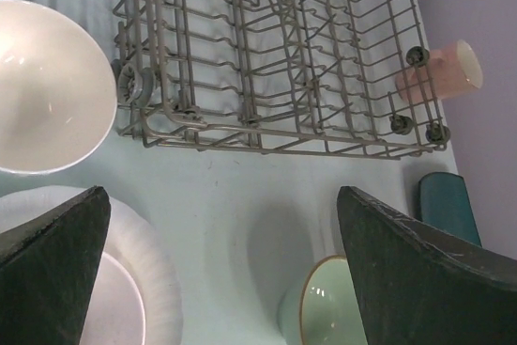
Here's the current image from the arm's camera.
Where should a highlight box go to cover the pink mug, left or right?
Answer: Right.
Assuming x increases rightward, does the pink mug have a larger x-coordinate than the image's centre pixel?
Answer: Yes.
